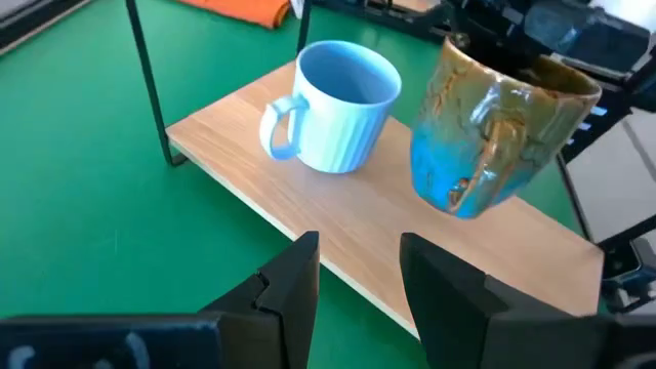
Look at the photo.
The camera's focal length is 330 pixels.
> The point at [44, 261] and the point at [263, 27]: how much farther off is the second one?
32.1 cm
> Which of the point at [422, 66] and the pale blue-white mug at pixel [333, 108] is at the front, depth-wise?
the pale blue-white mug at pixel [333, 108]
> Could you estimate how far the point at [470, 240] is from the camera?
31.0 cm
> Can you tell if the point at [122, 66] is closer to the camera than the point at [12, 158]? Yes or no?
no
